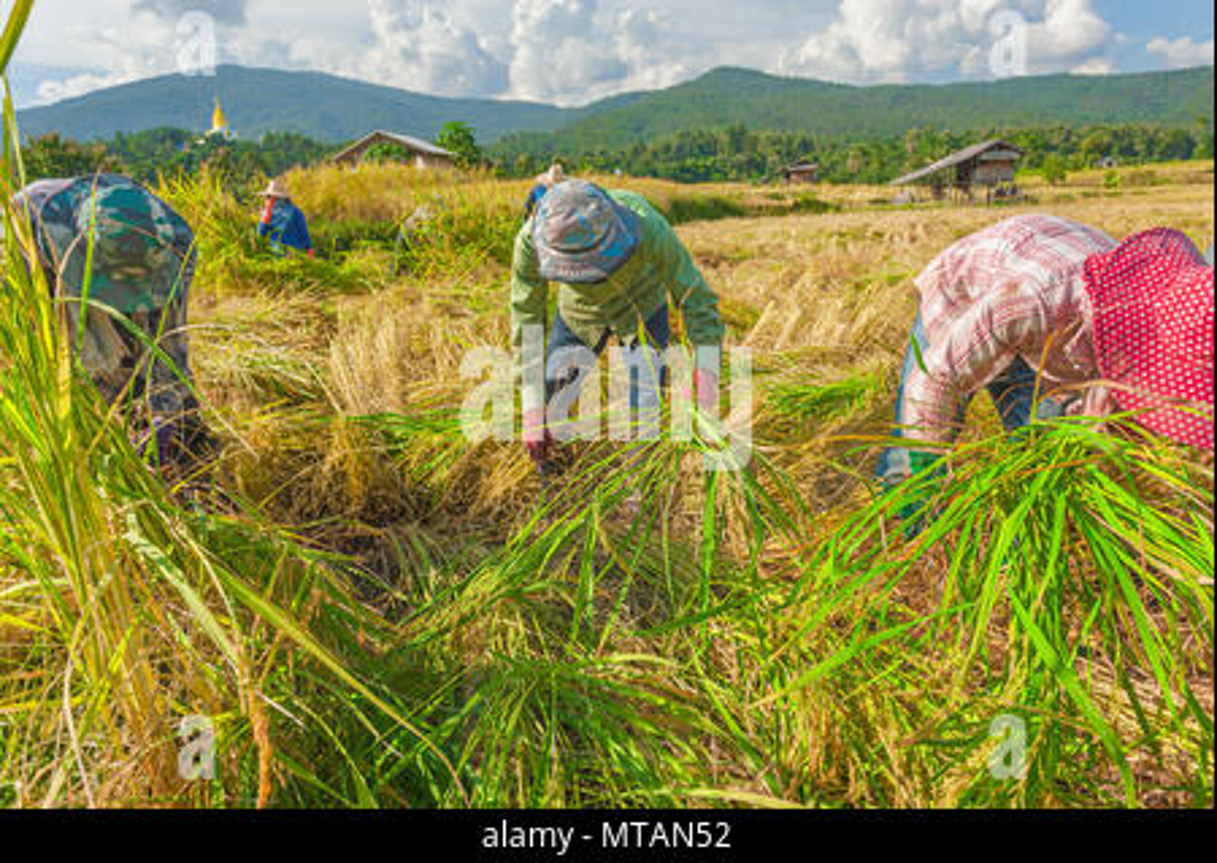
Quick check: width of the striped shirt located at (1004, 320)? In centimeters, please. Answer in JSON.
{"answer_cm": 54}
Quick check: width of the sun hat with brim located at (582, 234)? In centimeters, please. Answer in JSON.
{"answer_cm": 32}
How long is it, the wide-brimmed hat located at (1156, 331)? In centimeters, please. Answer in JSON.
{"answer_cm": 38}
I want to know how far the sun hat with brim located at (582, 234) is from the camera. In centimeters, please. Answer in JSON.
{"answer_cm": 235}
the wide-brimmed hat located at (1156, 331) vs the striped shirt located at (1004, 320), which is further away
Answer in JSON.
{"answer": "striped shirt"}
